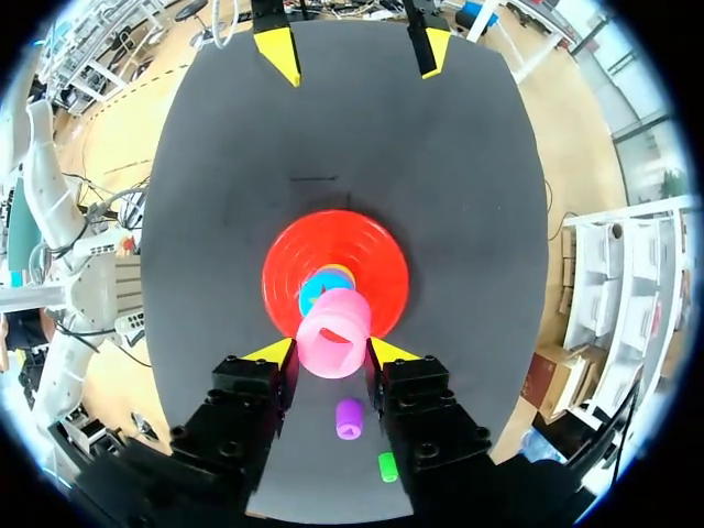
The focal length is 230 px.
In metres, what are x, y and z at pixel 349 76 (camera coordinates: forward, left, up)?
(0.272, -0.015, 0.271)

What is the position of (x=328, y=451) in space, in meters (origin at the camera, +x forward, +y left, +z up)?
(0.283, 0.018, -0.321)

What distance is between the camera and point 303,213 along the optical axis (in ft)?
0.92

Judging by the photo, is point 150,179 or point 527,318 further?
point 150,179

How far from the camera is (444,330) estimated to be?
0.901 ft

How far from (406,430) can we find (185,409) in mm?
450

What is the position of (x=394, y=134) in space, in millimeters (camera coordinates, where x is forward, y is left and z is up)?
(272, -73, 162)

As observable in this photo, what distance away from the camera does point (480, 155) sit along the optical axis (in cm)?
26.7

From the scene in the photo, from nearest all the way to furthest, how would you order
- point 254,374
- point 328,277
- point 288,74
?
point 254,374 < point 288,74 < point 328,277

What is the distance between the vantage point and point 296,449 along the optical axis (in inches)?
11.22

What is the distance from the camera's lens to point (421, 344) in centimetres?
27.6

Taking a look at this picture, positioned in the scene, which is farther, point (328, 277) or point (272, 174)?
point (272, 174)

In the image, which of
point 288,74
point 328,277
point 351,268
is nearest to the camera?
point 288,74

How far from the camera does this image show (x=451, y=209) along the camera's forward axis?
271mm

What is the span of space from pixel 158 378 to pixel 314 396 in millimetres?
305

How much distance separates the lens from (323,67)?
0.27m

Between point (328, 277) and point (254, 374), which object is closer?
point (254, 374)

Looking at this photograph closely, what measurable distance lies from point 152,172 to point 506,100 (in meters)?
0.63

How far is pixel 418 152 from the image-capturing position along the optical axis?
27.1 cm

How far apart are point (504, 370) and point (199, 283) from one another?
1.580 feet

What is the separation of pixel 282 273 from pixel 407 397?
21.1cm

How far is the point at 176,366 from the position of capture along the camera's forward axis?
0.949 ft

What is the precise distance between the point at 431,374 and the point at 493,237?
0.27m
